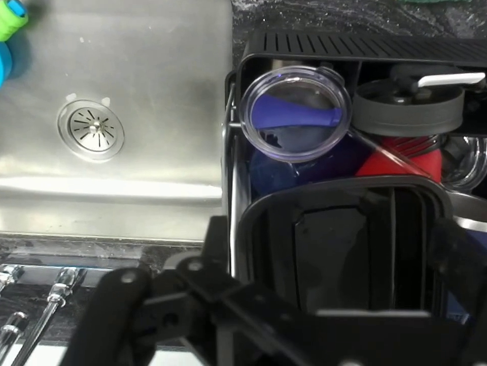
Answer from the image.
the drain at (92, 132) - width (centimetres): 11.3
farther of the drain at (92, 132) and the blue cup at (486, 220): drain
